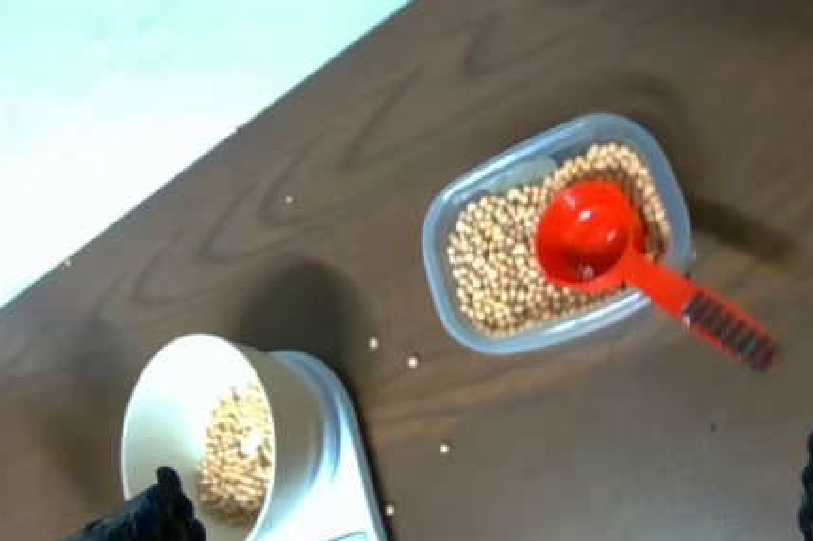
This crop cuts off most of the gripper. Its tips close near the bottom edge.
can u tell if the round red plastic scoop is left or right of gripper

My answer: right.

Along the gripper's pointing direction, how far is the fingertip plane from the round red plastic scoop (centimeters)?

About 27.4 centimetres, forward only.

